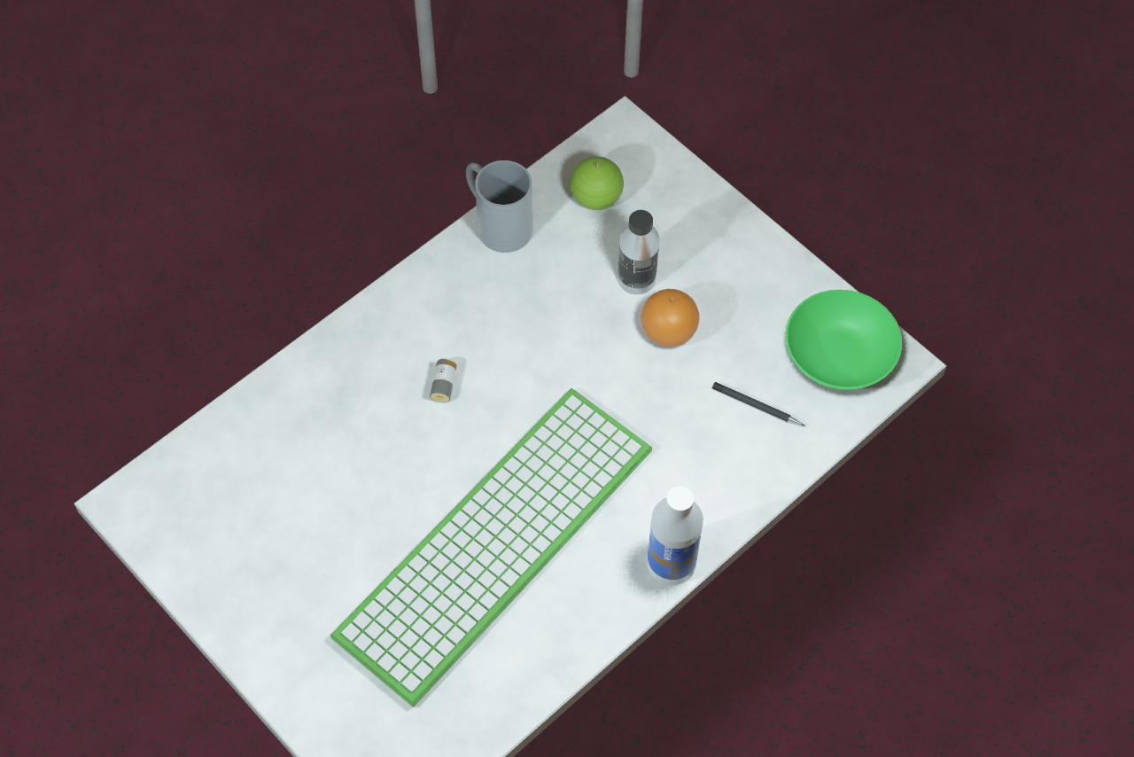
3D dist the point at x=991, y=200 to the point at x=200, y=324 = 1.43m.
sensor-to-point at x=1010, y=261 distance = 3.25m.
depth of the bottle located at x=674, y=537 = 2.07m.
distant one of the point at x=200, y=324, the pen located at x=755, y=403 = The point at x=200, y=324.
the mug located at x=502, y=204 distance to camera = 2.43m.
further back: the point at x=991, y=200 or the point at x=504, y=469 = The point at x=991, y=200.
